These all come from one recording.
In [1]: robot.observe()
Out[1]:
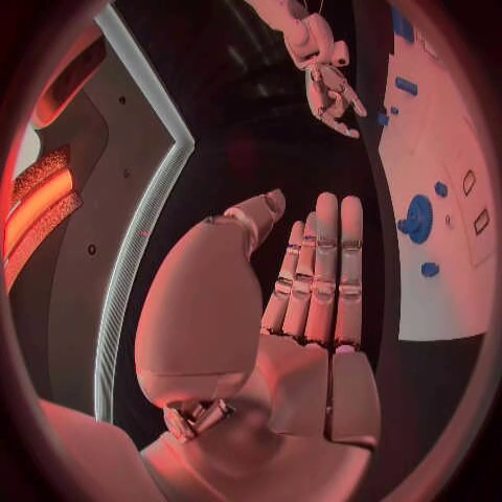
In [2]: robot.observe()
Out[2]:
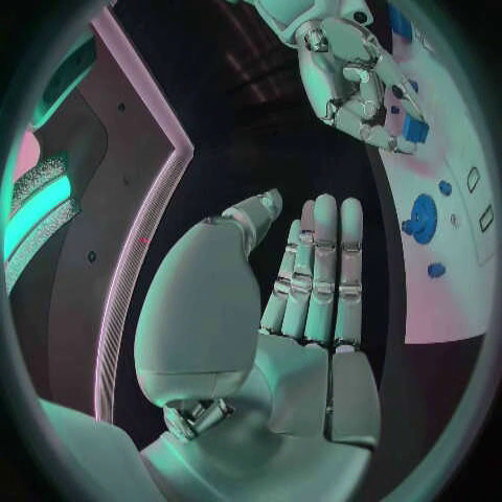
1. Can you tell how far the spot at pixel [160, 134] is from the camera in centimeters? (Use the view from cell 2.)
Roughly 120.2 cm.
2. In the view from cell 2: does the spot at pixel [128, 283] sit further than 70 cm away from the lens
yes
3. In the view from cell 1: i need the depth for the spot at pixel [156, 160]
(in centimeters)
Close to 118.8 cm.
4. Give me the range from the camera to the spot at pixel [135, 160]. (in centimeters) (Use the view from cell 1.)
That's 101.3 cm.
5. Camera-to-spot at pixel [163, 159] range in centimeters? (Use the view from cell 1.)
Its depth is about 124.6 cm.
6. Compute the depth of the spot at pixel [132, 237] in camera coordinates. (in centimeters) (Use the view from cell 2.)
Close to 105.2 cm.
